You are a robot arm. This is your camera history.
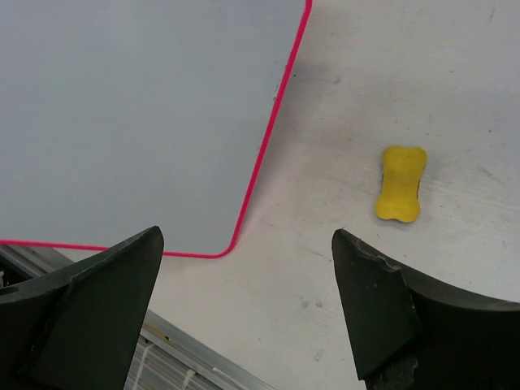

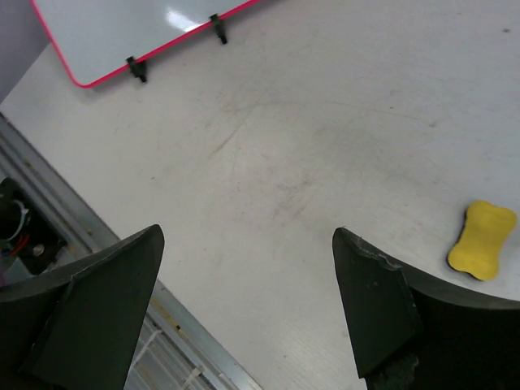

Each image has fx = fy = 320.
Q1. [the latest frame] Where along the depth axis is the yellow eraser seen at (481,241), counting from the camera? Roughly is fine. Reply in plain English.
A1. It's about 29 cm away.

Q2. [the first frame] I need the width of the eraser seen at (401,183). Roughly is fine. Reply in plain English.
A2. It's about 3 cm across.

